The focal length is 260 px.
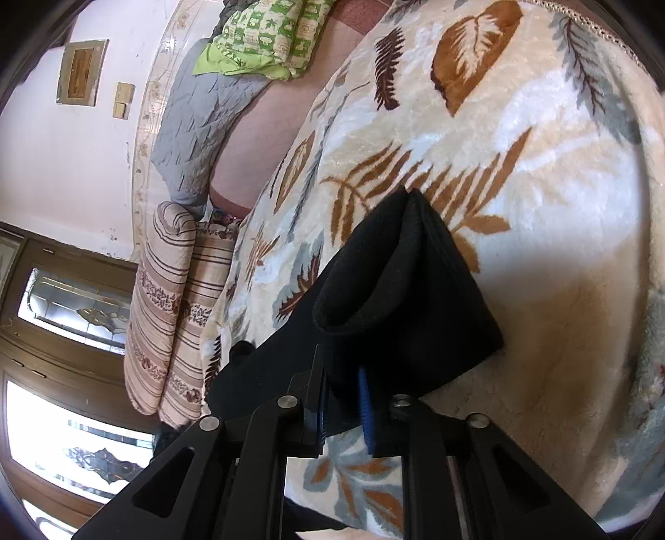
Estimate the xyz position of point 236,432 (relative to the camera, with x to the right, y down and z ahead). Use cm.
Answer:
(-3.3, 4.7, 6.7)

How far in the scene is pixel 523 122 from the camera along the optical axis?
0.09 metres

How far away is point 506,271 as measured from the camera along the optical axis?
0.09 m

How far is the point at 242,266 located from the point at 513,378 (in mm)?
551

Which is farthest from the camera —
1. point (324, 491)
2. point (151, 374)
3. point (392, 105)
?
point (151, 374)

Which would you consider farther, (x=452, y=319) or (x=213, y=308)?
(x=213, y=308)

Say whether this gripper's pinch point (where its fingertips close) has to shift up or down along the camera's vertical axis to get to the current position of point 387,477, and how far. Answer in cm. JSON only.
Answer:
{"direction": "down", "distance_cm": 8.1}

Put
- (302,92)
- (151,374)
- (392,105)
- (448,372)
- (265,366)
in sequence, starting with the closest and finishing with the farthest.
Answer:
(448,372) < (392,105) < (265,366) < (302,92) < (151,374)

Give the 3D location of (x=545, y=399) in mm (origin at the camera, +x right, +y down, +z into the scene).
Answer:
(77, 43, 66)

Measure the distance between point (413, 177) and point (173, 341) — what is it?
0.80 meters

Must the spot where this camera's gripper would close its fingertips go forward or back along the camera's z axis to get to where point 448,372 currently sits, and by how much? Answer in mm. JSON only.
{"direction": "back", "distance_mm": 28}

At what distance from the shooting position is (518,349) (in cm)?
8.2

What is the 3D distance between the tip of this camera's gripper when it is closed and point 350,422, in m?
0.05

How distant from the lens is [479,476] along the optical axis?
0.04m

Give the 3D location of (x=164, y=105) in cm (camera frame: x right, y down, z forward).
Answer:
(-66.7, -69.0, 61.6)

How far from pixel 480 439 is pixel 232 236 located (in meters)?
0.77

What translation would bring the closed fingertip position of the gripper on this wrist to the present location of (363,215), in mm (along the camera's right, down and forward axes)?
(17, -91, 61)

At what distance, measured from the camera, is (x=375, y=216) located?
0.14 metres

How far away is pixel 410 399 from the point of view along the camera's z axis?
0.08m

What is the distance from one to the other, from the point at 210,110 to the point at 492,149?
2.251 feet

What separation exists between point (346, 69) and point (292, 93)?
0.17 meters

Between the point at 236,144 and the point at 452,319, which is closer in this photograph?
the point at 452,319

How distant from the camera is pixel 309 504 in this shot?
0.19 metres

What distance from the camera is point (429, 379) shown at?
10.7 cm

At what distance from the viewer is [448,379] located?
0.336 feet

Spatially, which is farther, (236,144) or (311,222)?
(236,144)

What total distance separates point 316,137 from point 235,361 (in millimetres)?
371
